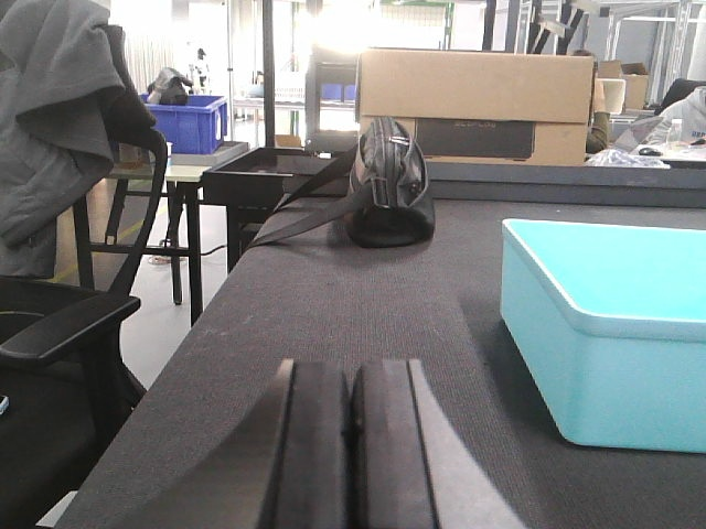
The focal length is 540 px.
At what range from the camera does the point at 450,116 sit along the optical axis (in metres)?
1.106

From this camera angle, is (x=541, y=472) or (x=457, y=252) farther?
(x=457, y=252)

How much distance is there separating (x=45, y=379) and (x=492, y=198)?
951 mm

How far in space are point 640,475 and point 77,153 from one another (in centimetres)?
99.8

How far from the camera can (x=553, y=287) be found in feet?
1.251

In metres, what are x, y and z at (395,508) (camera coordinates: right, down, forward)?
(0.007, 0.035, 0.071)

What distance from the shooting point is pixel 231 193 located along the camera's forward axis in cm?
152.7

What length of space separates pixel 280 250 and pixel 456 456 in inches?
28.23

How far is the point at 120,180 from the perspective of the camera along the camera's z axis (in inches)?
53.77

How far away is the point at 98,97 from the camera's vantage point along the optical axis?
3.221 feet

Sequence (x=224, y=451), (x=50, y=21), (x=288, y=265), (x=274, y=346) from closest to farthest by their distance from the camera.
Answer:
(x=224, y=451)
(x=274, y=346)
(x=288, y=265)
(x=50, y=21)

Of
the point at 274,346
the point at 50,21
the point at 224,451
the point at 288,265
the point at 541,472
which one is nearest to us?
the point at 224,451

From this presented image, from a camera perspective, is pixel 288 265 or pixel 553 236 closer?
pixel 553 236

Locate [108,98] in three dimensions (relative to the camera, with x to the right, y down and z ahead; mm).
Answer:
(-409, -249, 978)

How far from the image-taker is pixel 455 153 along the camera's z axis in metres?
1.125

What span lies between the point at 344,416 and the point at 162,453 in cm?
31.1

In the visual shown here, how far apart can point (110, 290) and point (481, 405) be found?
840 mm

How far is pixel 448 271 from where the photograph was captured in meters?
0.706

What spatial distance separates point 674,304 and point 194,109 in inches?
57.43

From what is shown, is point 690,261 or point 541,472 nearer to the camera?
point 541,472

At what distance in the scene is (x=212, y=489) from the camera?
7.3cm

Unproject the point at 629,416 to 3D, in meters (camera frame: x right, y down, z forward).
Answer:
(0.187, 0.115, 0.355)

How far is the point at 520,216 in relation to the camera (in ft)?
3.304
